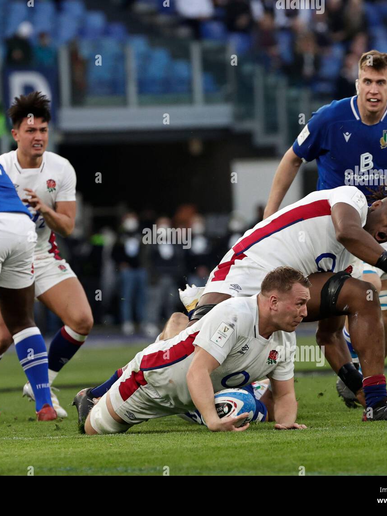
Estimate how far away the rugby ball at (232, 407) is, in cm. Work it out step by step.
Opposite edges: (215, 406), (256, 406)
Real size ≈ 24.3 cm
Apparent size = 256 - 215 = 41 px
Focal length ≈ 1030 px
Depth = focal length * real size / apparent size = 1030 * 24.3 / 41 = 610.5 cm
